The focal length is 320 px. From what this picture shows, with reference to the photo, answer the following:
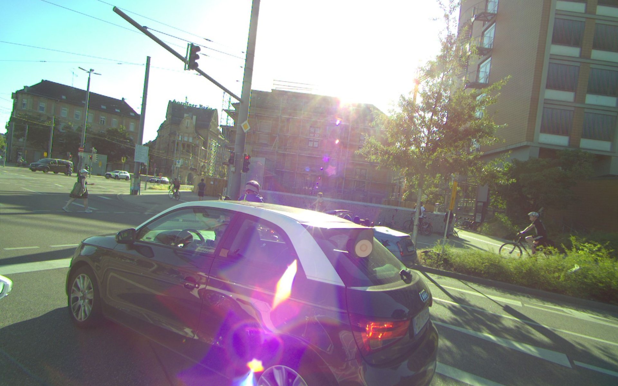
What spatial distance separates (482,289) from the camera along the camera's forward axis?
773cm

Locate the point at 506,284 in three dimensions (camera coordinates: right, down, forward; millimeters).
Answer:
(5016, 2039, 8143)

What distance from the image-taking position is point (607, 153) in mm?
26283

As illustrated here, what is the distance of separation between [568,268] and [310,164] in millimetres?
30338

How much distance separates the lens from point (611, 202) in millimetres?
22911

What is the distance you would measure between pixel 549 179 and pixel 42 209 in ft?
94.2

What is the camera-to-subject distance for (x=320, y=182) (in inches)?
1495

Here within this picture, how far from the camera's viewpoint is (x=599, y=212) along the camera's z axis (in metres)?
23.7

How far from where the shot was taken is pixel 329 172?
125 feet

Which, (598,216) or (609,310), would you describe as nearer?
(609,310)

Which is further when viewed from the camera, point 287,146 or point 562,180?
point 287,146

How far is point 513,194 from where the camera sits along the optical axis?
24.9 meters

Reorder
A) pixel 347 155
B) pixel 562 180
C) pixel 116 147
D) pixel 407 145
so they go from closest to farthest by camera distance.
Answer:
1. pixel 407 145
2. pixel 562 180
3. pixel 347 155
4. pixel 116 147

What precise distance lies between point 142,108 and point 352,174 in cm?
2311

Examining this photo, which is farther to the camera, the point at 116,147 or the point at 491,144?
the point at 116,147

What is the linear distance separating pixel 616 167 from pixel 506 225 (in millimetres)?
12074

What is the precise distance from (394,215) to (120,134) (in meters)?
74.9

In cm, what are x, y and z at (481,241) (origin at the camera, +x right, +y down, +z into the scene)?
(1038, 231, 1925)

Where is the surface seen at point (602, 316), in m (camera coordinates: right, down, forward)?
(6.00, 2.27, 6.52)

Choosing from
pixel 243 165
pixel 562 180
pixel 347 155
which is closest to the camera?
pixel 243 165

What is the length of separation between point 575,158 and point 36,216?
1200 inches

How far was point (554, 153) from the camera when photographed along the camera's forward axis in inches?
1068

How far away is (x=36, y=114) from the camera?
2818 inches
